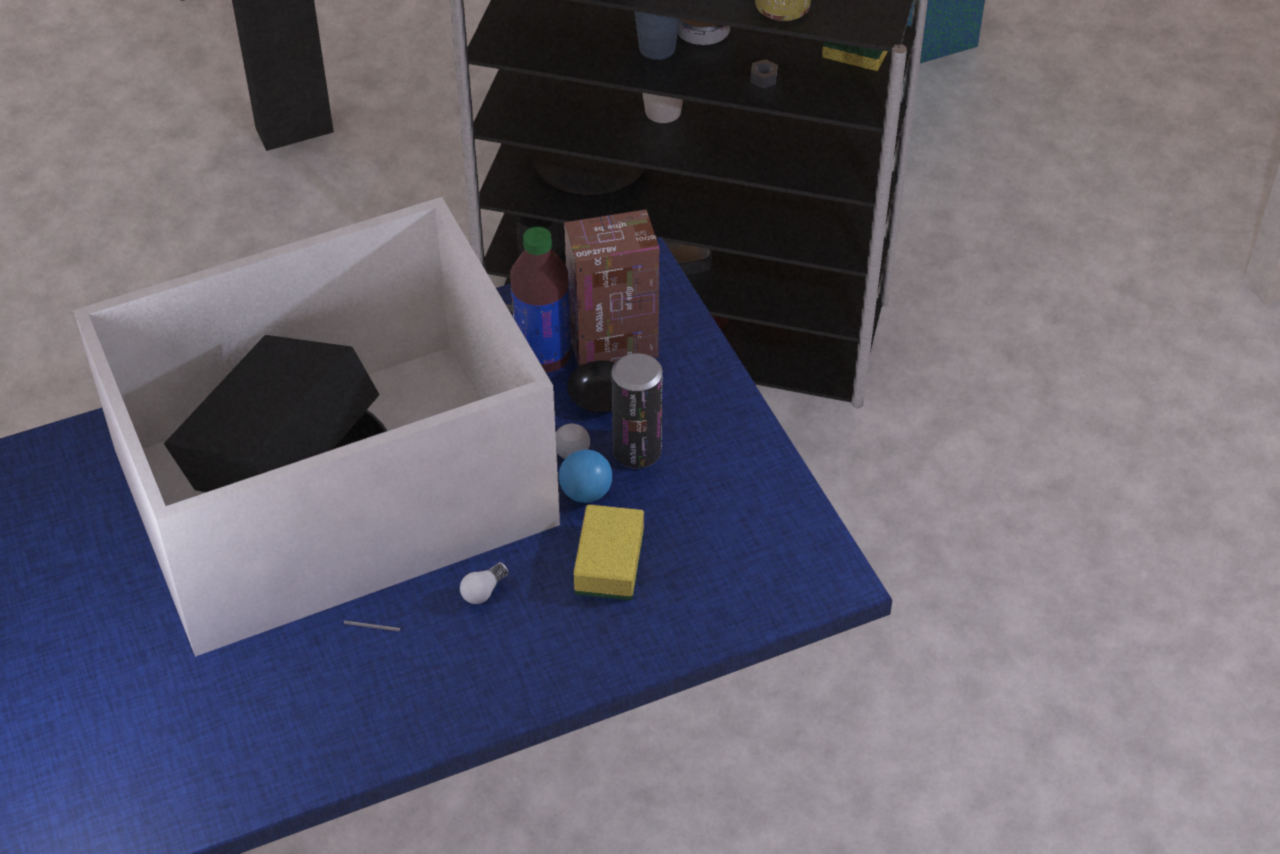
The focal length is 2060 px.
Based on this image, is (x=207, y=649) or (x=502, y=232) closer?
(x=207, y=649)

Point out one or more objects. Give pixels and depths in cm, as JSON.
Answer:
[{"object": "can", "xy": [637, 410], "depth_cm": 215.7}]

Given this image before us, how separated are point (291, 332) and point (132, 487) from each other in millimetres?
237

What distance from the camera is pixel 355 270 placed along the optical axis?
219.9 cm

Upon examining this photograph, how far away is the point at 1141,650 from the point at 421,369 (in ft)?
4.573

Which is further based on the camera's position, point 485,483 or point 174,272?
point 174,272

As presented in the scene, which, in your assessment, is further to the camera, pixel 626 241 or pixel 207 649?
pixel 626 241

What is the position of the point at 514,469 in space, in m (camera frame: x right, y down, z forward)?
(-0.127, 0.043, 2.083)

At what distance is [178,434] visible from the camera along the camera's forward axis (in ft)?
6.839

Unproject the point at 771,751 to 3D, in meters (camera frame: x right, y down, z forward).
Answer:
(0.196, 0.483, 3.062)

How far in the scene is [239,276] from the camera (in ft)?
7.000

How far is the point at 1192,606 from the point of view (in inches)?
127.37

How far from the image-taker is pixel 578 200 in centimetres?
339.8

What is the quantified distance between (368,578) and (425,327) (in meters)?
0.337

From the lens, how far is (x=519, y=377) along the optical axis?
208.1 centimetres

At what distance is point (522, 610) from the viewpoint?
210.9 centimetres

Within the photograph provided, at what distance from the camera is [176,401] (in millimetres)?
2221

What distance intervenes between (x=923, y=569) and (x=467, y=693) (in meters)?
1.390
